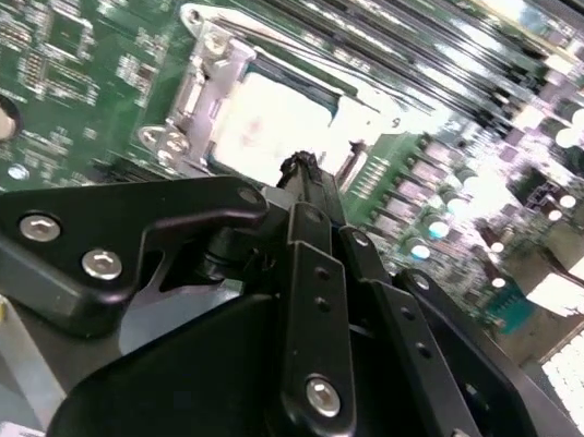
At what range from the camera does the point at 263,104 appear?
17.9cm

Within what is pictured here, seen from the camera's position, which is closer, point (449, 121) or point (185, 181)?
point (185, 181)

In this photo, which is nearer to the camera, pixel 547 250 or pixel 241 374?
pixel 241 374

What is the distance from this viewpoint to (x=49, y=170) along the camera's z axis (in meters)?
0.205

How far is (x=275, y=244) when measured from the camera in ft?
0.375

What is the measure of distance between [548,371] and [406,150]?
125 millimetres

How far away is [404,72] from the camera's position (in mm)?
179

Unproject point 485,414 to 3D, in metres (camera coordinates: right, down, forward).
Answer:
(0.043, 0.044, 0.097)

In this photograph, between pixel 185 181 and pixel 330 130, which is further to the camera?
pixel 330 130

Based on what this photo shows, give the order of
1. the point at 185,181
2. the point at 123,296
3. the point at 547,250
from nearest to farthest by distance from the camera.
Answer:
1. the point at 123,296
2. the point at 185,181
3. the point at 547,250

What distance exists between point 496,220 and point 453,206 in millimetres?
29

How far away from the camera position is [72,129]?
0.637ft

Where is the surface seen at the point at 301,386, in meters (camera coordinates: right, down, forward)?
(0.001, 0.025, 0.065)

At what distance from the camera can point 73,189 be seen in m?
0.085

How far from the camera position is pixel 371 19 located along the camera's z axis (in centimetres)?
16.8

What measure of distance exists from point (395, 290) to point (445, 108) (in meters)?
0.113

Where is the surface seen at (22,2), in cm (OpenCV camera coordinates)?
(-10.9, -8.7, 16.8)

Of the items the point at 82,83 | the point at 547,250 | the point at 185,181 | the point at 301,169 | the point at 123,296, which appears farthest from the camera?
the point at 547,250

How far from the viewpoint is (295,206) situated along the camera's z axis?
12.3 centimetres

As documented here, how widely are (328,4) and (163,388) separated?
0.152 metres

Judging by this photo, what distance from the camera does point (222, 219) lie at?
10.4cm

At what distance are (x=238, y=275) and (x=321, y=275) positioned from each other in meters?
0.028
